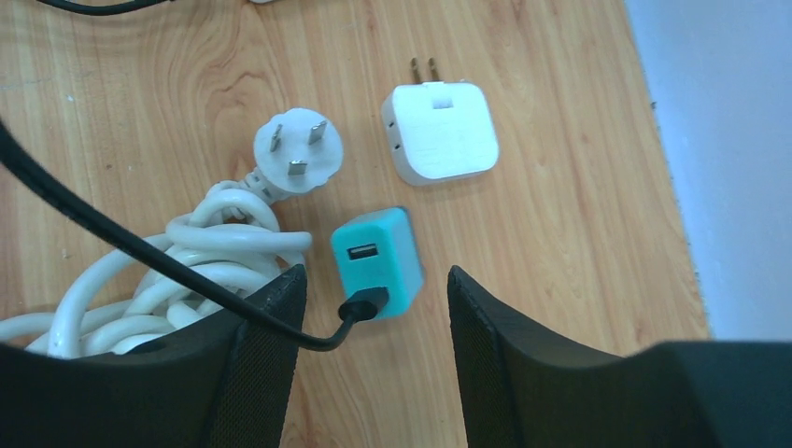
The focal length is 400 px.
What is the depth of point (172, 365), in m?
0.057
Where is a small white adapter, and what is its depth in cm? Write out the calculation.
Location: (298, 149)
Opposite edges: (245, 177), (337, 131)
Span in pixels = √((337 − 245)² + (177 − 131)²) = 103 px
Physical span ≈ 4.3 cm
Distance from the camera = focal length × physical span / span in pixels = 400 × 4.3 / 103 = 16.7 cm
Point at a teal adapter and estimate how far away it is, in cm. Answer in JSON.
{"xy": [374, 247], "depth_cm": 15.1}
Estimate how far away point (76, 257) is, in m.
0.156
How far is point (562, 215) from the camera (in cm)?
28.0
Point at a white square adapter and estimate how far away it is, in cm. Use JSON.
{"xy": [435, 111], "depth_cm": 22.5}
